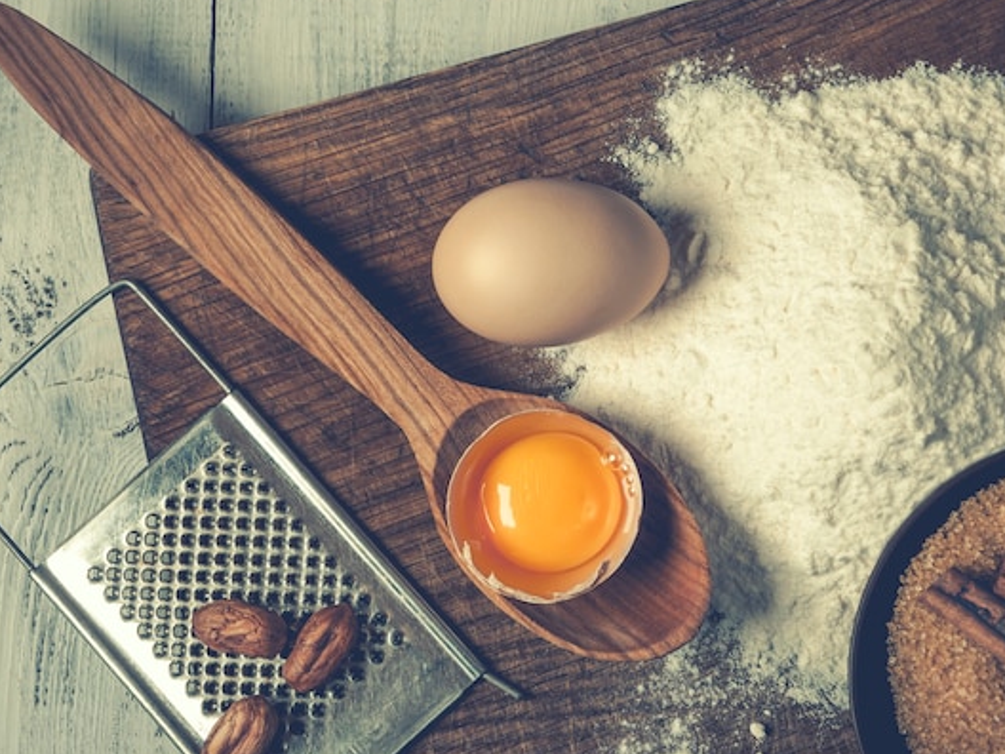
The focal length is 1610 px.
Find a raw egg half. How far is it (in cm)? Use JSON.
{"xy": [543, 505], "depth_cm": 38.0}
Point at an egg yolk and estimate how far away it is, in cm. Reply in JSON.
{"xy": [551, 501], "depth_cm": 38.0}
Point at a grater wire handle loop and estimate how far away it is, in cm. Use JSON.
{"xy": [23, 364], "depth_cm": 41.8}
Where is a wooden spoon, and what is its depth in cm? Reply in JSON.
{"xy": [343, 330], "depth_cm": 40.0}
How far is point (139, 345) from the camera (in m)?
0.413
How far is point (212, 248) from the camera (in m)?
0.401
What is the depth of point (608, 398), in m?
0.401
